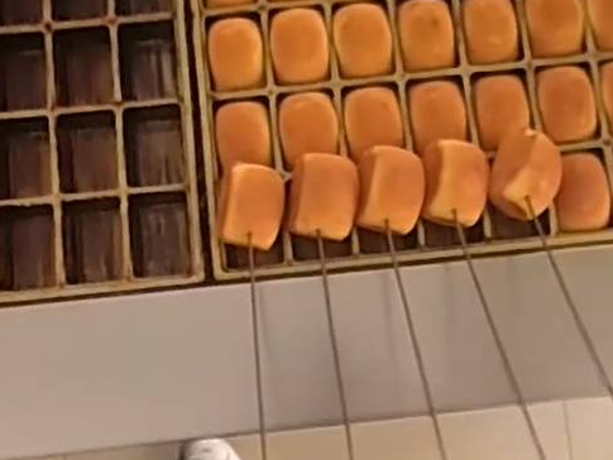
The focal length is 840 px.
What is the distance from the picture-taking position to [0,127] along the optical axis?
0.644 meters

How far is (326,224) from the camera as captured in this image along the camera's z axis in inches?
22.52

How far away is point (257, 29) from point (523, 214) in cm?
23.8

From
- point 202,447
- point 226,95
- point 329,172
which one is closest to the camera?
point 329,172

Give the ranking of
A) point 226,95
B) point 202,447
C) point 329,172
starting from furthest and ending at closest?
point 202,447, point 226,95, point 329,172

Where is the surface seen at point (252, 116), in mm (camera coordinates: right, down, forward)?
(-40, -83, 617)

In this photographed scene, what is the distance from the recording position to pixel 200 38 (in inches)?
24.75

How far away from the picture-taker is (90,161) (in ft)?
2.130

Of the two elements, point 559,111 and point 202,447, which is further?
point 202,447

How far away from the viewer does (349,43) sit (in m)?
0.622

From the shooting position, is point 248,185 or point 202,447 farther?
point 202,447

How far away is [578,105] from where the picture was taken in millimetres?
607

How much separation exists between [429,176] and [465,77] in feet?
0.288

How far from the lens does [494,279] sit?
64.7 centimetres

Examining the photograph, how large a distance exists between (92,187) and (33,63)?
11.4 centimetres

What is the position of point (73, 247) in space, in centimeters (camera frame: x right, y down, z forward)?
(-17.6, 1.3, 63.9)

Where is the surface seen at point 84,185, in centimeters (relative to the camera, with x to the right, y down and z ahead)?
(-17.0, -3.4, 64.3)

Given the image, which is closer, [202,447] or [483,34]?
[483,34]

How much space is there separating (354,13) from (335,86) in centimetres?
5.7

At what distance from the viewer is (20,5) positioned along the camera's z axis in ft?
2.178

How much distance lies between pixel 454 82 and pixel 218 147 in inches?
7.12

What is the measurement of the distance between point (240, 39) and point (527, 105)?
21.8cm

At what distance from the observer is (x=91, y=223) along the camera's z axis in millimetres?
641
